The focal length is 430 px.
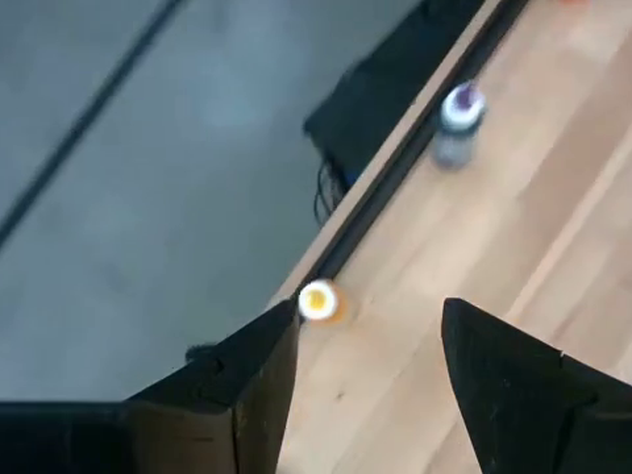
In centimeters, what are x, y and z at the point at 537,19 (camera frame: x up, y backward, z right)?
(22.4, -42.7, 22.9)

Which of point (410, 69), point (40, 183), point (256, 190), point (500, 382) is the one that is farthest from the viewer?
point (40, 183)

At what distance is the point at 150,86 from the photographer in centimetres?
158.1

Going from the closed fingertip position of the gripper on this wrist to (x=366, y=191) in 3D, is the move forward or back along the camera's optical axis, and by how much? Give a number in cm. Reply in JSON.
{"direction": "forward", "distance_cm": 29.5}

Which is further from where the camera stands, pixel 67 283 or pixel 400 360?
pixel 67 283

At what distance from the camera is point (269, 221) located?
1.362m

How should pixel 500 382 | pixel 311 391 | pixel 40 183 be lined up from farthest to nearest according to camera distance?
pixel 40 183
pixel 311 391
pixel 500 382

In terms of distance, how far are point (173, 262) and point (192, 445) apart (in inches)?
56.23

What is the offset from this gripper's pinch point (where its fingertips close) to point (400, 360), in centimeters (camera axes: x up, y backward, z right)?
(-9.1, -27.3, 6.2)

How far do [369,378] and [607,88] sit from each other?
14.14 inches

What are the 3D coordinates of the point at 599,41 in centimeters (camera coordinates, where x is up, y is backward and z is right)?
(19.5, -40.9, 28.3)

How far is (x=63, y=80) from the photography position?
1.677 metres

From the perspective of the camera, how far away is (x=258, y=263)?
4.382 ft

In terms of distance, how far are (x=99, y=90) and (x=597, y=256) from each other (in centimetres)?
172.9

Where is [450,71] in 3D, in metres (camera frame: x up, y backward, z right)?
(0.163, -0.415, 0.134)

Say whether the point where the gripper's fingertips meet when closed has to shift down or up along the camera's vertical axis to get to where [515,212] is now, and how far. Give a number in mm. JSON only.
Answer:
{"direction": "up", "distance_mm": 43}

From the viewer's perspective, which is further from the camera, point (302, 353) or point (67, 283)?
point (67, 283)

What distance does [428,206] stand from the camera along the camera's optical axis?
0.407 meters

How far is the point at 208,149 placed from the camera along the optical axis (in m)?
1.471

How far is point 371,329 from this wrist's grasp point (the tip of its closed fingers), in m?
0.294

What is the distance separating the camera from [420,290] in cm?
39.2

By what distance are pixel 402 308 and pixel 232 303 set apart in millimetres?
1000

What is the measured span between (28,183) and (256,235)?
911 mm

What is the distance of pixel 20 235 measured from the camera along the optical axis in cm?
154.7

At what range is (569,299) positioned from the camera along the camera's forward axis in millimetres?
364
